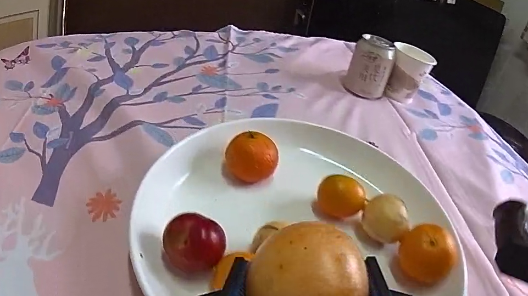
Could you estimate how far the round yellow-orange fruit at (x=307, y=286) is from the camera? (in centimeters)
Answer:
~9.5 cm
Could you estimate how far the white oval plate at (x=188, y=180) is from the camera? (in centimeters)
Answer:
~26.4 cm
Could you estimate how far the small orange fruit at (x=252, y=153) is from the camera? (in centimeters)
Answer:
~27.4 cm
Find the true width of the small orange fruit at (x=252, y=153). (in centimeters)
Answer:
~4.4 cm
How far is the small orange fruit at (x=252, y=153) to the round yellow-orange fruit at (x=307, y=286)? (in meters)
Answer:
~0.192 m
